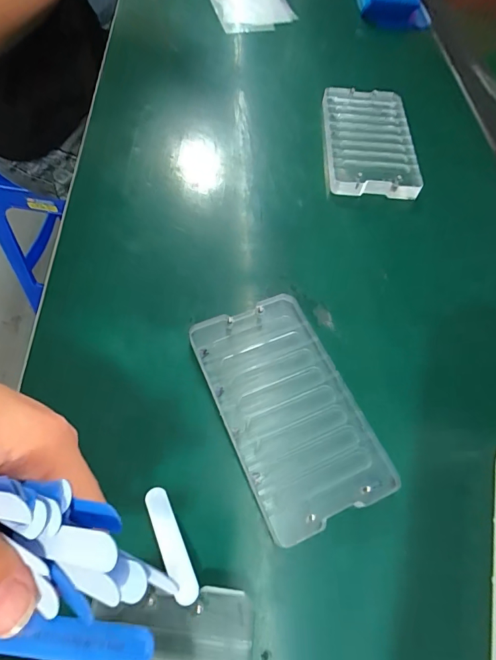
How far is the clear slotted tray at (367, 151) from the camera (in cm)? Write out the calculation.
Opposite edges: (374, 89), (374, 195)
True span ≈ 8.9 cm
Span in the image = 195 − 89 = 106 px
Focal length ≈ 380 px
Depth = focal length × true span ÷ span in the image = 380 × 8.9 ÷ 106 = 31.9 cm
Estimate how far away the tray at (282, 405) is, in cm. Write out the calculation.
Opposite edges: (216, 316), (323, 530)
True span ≈ 13.0 cm
Span in the image = √((323 − 216)² + (530 − 316)²) = 239 px
Depth = focal length × true span ÷ span in the image = 380 × 13.0 ÷ 239 = 20.7 cm
